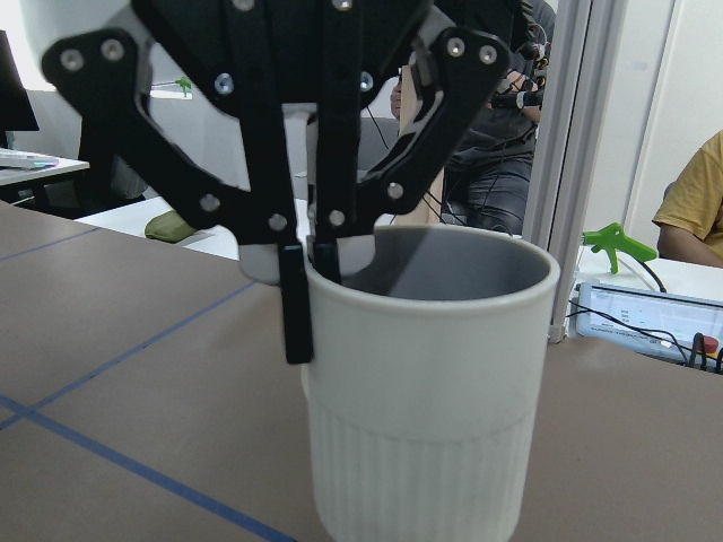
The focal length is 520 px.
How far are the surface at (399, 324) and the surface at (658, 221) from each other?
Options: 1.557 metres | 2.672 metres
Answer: 1.557 metres
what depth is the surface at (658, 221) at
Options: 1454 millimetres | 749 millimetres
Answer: 1454 millimetres
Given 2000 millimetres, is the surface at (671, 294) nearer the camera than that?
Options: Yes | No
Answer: Yes
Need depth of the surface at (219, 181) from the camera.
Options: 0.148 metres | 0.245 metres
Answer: 0.148 metres
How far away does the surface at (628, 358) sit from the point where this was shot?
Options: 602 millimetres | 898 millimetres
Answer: 602 millimetres
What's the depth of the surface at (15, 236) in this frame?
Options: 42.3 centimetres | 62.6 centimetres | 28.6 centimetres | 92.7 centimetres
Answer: 92.7 centimetres
